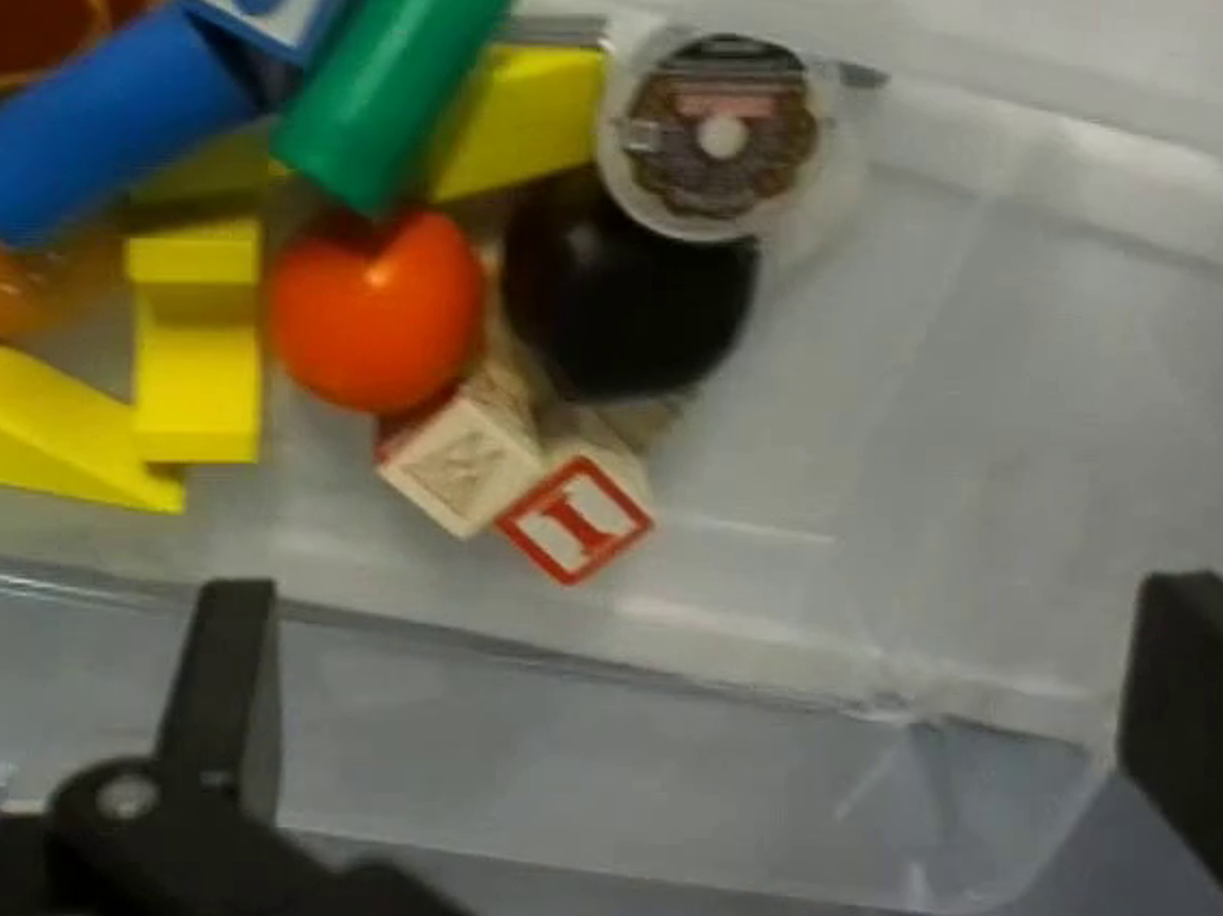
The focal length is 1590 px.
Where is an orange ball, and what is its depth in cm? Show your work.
Position in the image: (373, 295)
Edges: (269, 311), (483, 311)
Span in pixels = 483 - 269 = 214 px
Physical span ≈ 4.9 cm
Depth = focal length · physical span / span in pixels = 1590 · 4.9 / 214 = 36.4 cm
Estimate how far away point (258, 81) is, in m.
0.335
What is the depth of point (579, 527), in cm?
39.2
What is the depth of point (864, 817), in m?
0.459
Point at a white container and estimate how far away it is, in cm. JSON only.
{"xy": [1143, 302], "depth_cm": 42.2}
